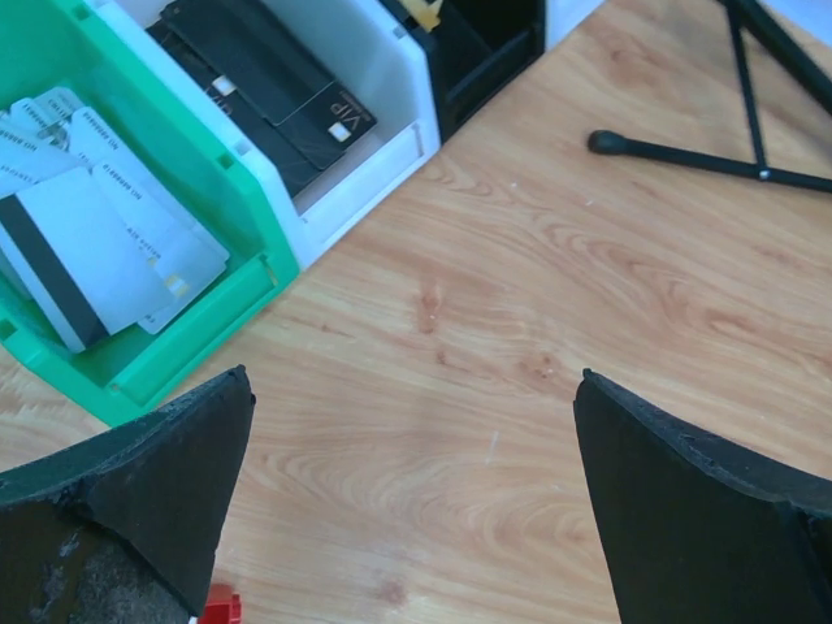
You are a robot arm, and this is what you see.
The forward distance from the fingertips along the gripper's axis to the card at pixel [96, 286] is 10.9 centimeters.
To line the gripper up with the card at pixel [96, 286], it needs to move 16.2 centimeters to the left.
